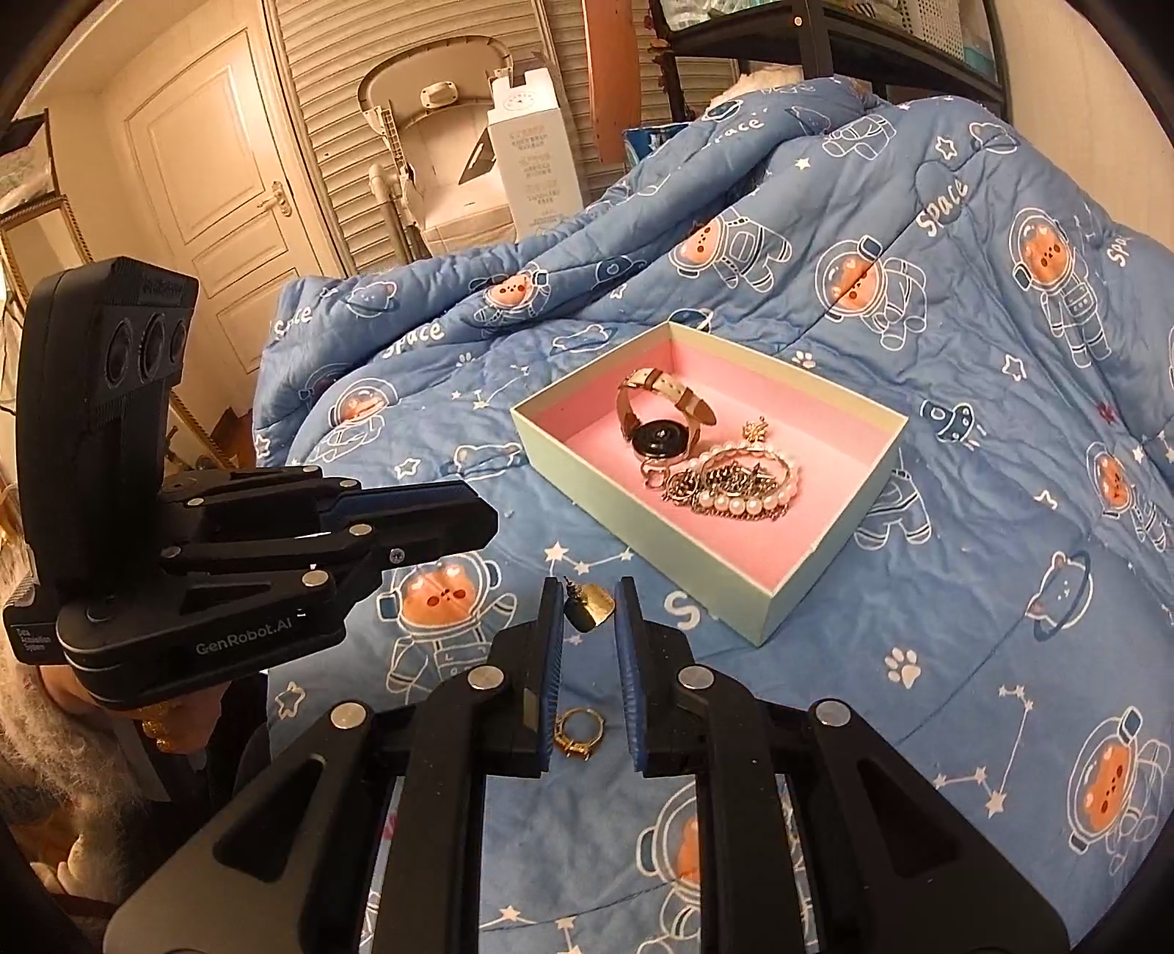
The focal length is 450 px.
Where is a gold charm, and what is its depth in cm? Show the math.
Location: (588, 604)
Edge pixels: (581, 632), (591, 583)
Span in the image = sqrt((591 - 581)^2 + (632 - 583)^2) = 50 px
Actual span ≈ 1.4 cm
Distance from the camera = focal length * actual span / span in the image = 450 * 1.4 / 50 = 12.6 cm
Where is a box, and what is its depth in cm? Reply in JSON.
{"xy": [527, 130], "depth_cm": 52.9}
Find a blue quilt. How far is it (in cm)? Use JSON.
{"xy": [907, 253], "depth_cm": 26.9}
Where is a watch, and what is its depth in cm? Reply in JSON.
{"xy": [662, 442], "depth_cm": 29.5}
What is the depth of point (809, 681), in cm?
17.2
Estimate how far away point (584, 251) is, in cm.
41.2
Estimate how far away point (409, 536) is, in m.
0.13
